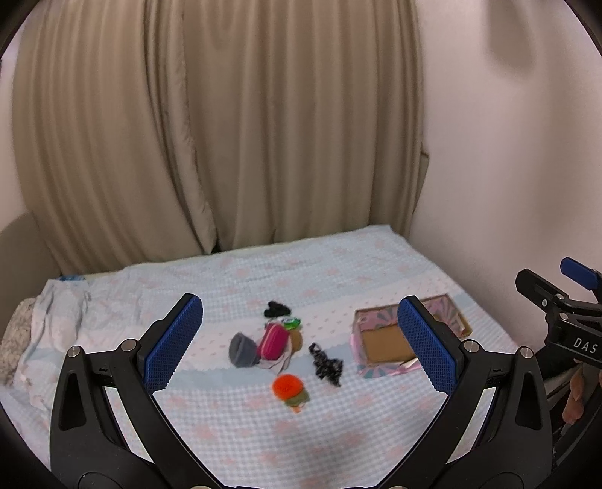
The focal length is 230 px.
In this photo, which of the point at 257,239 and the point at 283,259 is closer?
the point at 283,259

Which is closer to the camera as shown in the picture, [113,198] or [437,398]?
[437,398]

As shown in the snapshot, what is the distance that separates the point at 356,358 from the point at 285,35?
1147mm

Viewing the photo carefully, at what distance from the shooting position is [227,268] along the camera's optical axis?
2.859 feet

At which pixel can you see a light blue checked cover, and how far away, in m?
(339,271), 0.879 m

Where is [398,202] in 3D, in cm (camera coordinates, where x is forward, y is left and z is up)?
(119.4, -53.0, 16.4)

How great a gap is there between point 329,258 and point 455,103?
88.2 cm

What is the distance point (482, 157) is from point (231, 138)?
102.4 centimetres

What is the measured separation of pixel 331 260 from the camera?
92.3 centimetres

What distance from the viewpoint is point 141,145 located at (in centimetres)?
70.1

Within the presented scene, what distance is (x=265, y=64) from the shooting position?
739 mm

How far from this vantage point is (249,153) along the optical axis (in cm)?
85.3

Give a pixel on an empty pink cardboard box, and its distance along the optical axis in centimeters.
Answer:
(380, 344), 58.7 centimeters

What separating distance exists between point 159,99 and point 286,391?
1.038 meters

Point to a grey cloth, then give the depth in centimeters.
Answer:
(241, 350), 52.6 centimeters

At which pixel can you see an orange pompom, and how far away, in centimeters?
(287,388), 45.4 centimeters

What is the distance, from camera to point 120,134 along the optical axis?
64.8cm

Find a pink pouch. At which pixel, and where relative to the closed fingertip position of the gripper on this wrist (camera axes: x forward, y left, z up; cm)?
[272, 341], offset (41.4, 7.4, -24.5)

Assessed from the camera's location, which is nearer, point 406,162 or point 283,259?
point 283,259

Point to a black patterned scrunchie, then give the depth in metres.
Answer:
[326,365], 0.516 metres

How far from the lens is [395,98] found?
905mm

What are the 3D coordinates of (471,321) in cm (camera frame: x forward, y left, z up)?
(60.5, -59.1, -31.2)

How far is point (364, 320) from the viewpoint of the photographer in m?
0.611
